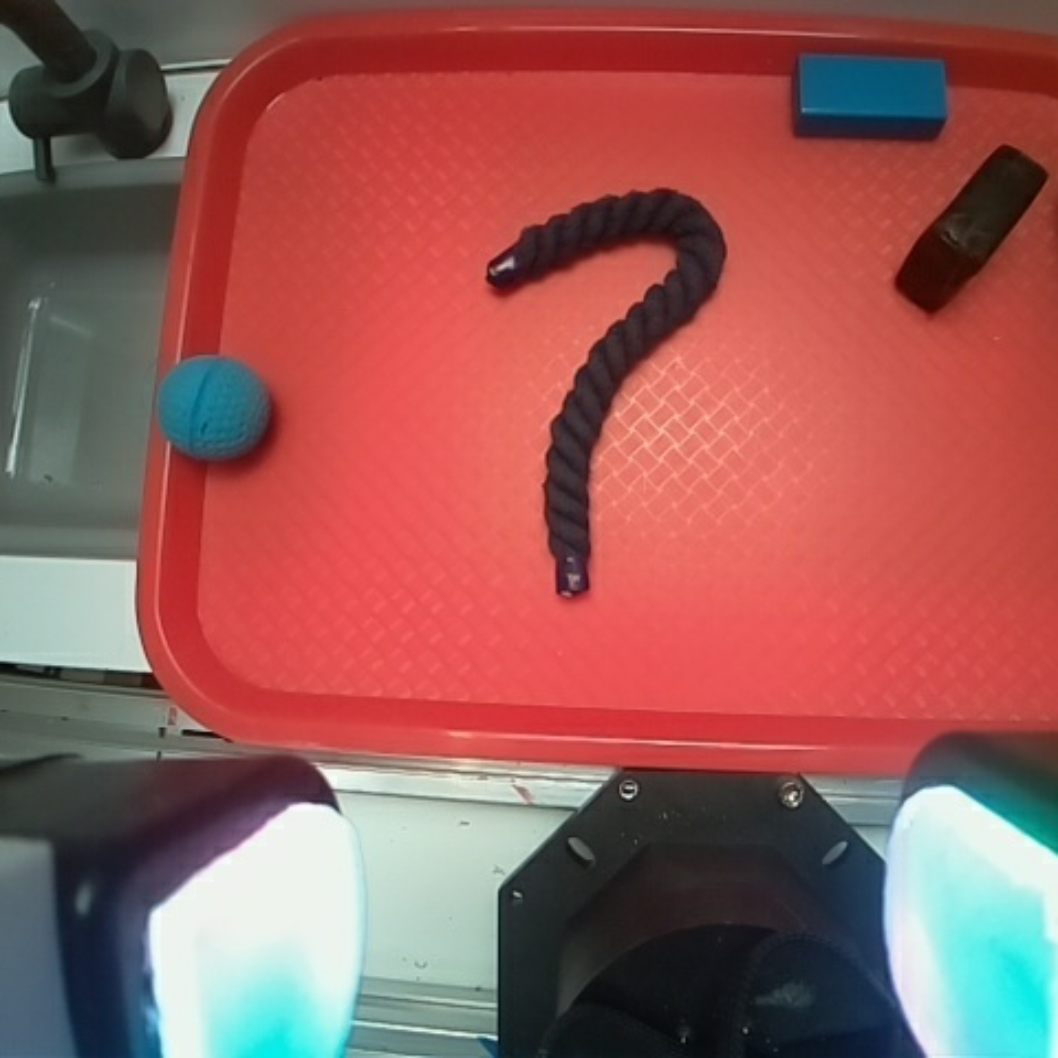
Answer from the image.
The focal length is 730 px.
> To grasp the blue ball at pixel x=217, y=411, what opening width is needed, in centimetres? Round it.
Probably around 4 cm.
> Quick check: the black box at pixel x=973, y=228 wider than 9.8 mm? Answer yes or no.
Yes
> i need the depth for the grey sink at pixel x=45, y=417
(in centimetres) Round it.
The grey sink at pixel x=45, y=417 sits about 31 cm away.
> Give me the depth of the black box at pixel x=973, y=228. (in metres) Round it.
Roughly 0.25 m from the viewpoint.
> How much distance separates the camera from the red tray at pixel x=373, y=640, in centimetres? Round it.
29 cm, roughly.
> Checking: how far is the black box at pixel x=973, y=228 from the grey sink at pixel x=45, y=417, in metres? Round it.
It comes to 0.39 m.
